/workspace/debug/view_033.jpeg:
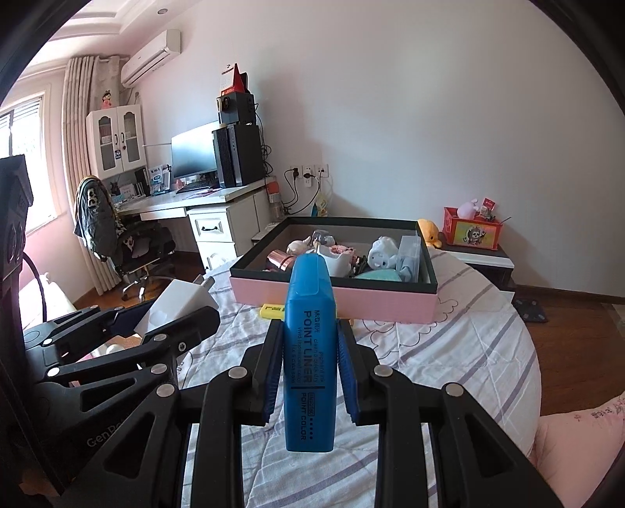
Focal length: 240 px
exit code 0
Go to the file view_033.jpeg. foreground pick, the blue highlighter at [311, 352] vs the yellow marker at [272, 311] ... blue highlighter
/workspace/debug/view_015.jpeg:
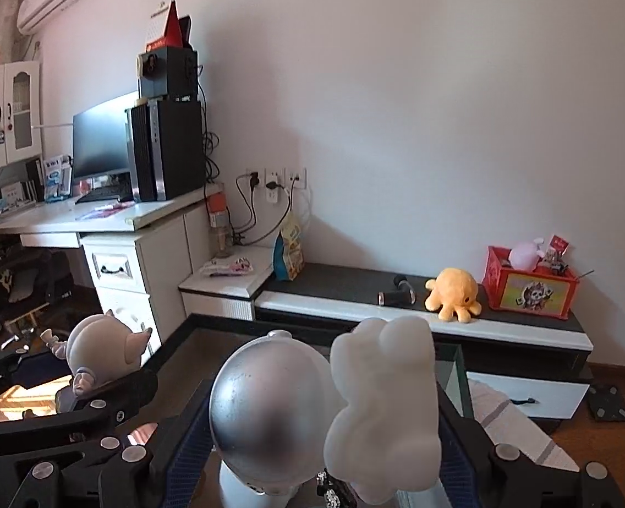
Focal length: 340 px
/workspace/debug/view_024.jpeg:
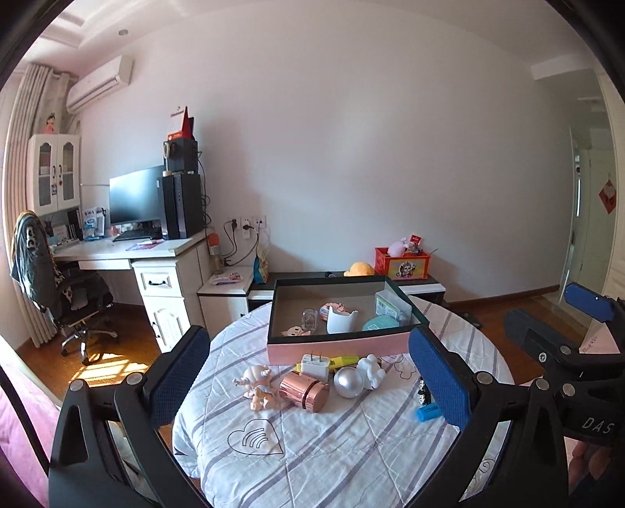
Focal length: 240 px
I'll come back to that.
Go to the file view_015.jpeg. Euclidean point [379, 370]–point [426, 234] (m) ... 1.26
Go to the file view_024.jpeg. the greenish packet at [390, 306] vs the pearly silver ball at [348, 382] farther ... greenish packet
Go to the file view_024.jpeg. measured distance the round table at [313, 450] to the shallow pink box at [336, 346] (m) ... 0.18
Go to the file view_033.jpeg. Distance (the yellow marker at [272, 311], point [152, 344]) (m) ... 0.23
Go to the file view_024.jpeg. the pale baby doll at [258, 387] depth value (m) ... 0.27
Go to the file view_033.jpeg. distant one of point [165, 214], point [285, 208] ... point [285, 208]
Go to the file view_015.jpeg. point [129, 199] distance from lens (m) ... 1.21
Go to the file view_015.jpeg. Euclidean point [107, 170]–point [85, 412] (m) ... 1.60
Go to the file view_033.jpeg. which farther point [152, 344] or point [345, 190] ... point [345, 190]
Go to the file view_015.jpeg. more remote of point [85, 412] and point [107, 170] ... point [107, 170]
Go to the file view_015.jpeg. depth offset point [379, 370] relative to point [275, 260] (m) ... -1.18
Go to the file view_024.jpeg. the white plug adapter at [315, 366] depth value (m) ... 0.31
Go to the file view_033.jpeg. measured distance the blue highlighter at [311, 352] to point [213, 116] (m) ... 1.94
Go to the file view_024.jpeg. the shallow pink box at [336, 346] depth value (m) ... 0.37
